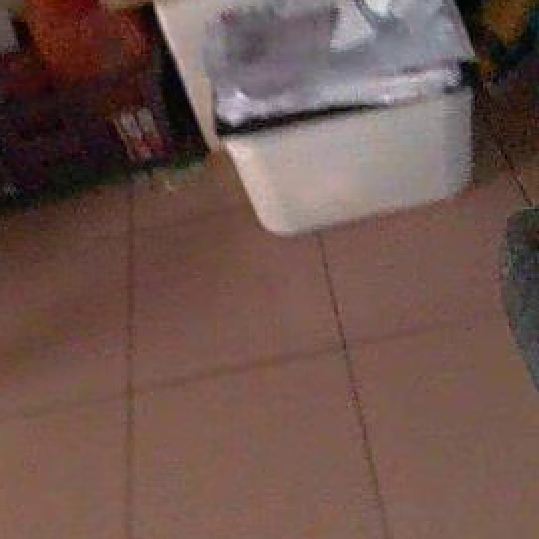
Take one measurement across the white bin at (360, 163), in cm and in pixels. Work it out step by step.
Physical size ≈ 29.1 cm
Edges: (246, 188), (468, 141)
Apparent size = √((468 − 246)² + (188 − 141)²) = 227 px
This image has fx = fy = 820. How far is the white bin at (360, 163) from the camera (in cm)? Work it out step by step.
Distance = focal length × physical size ÷ apparent size = 820 × 29.1 ÷ 227 = 105.1 cm
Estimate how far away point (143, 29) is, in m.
1.23
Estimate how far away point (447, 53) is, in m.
0.94
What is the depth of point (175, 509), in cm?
91.2
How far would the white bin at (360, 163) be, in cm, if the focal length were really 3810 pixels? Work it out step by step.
Distance = focal length × physical size ÷ apparent size = 3810 × 29.1 ÷ 227 = 488.4 cm
